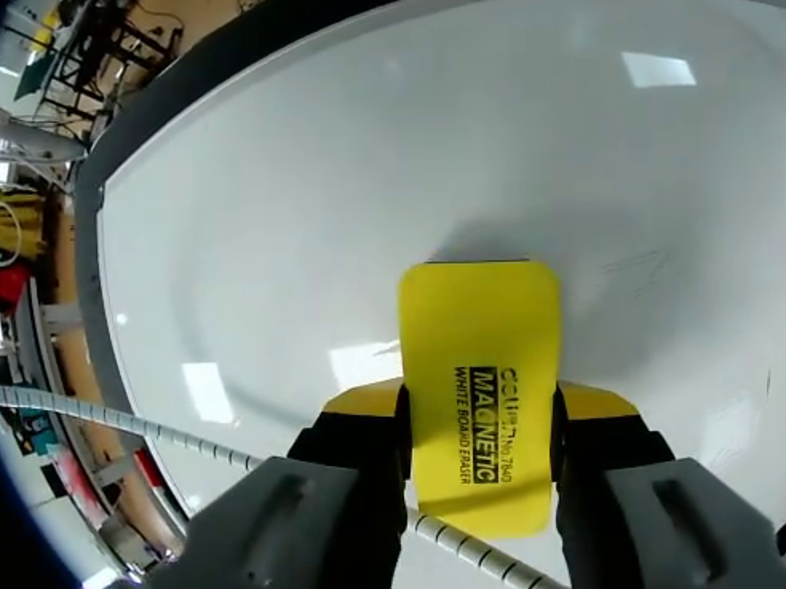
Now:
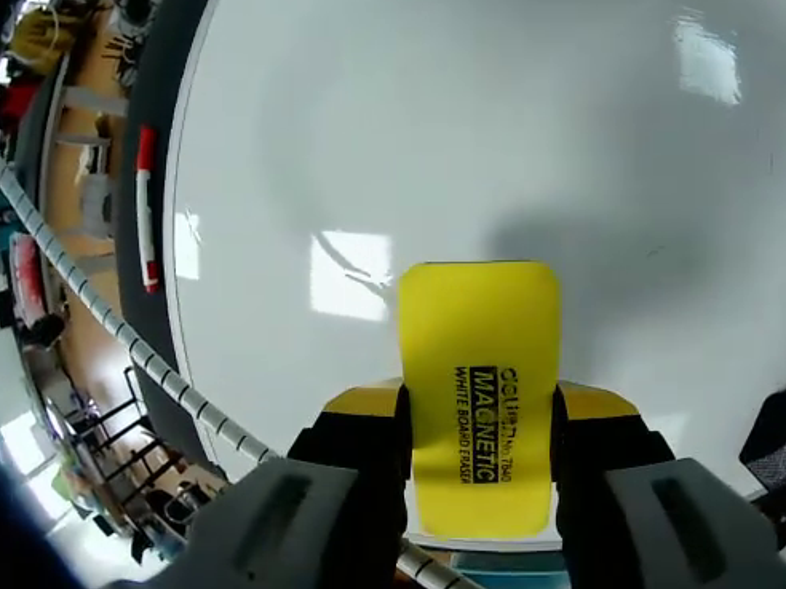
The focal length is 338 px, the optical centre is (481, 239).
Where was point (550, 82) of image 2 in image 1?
hidden
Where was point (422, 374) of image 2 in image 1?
moved
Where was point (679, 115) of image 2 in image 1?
hidden
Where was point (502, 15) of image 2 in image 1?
hidden
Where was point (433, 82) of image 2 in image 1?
hidden
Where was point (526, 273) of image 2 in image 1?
moved
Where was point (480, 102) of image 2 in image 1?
hidden
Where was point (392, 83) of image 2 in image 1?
hidden
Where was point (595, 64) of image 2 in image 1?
hidden
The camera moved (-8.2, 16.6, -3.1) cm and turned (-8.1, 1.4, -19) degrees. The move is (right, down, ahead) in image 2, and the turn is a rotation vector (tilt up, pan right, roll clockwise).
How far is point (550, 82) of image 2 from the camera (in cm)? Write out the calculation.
In image 1: hidden, so can't triangulate
Depth by eye: about 16.8 cm
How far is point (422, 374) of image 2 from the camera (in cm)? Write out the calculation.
In image 1: it moved, so can't triangulate
Depth by eye: about 9.2 cm
